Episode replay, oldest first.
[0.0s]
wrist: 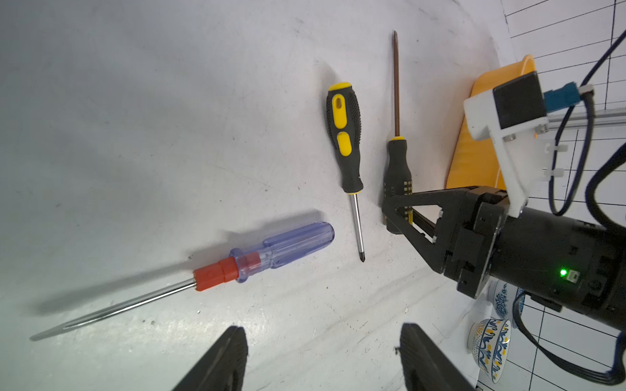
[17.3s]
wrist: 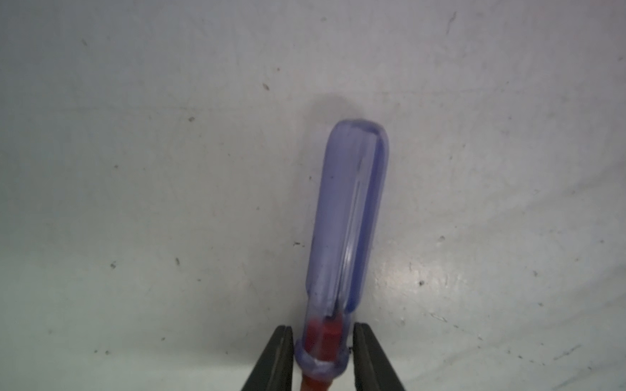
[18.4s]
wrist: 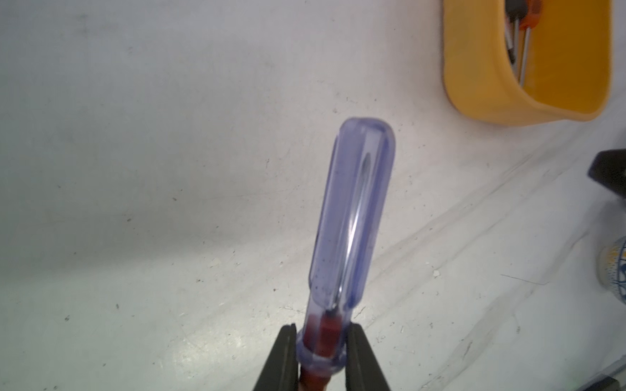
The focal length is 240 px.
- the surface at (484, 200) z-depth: 0.261 m.
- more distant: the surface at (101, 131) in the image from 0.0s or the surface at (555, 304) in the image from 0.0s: The surface at (555, 304) in the image from 0.0s.
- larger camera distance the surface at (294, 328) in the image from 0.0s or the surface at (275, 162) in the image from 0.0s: The surface at (294, 328) in the image from 0.0s.
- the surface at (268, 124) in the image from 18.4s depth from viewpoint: 0.180 m.
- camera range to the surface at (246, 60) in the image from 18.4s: 0.175 m.
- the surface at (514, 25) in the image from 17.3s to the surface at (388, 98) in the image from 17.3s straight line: 0.045 m.
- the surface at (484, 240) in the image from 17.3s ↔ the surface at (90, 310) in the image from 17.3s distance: 0.152 m.
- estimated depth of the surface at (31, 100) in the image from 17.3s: 0.077 m.
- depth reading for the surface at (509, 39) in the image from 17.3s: 0.078 m.
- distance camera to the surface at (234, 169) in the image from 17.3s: 0.084 m.
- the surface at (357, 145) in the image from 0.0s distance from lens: 0.194 m.
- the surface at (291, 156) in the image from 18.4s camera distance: 0.186 m.
